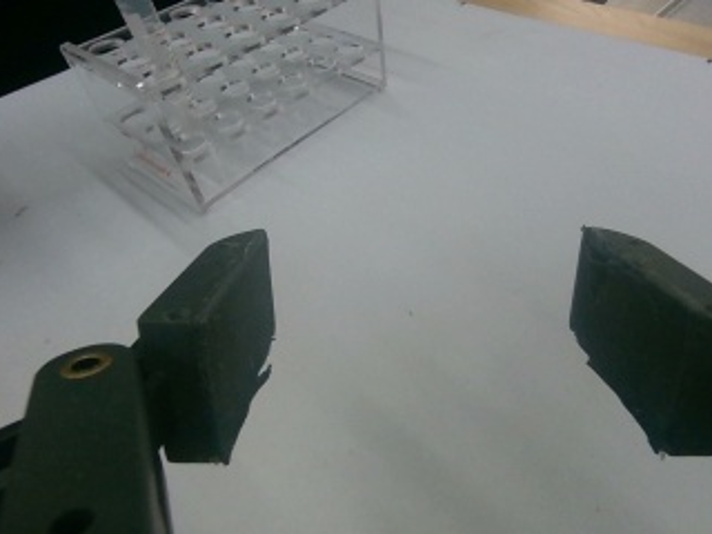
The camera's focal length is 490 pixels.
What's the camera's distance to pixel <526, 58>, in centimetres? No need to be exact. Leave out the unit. 34
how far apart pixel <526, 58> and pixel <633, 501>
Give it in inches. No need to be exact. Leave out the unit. 12
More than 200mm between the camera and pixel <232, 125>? yes
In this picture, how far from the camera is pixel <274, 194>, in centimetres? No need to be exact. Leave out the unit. 27
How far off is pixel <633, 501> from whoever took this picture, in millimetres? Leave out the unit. 148
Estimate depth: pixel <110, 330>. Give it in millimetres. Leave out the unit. 222
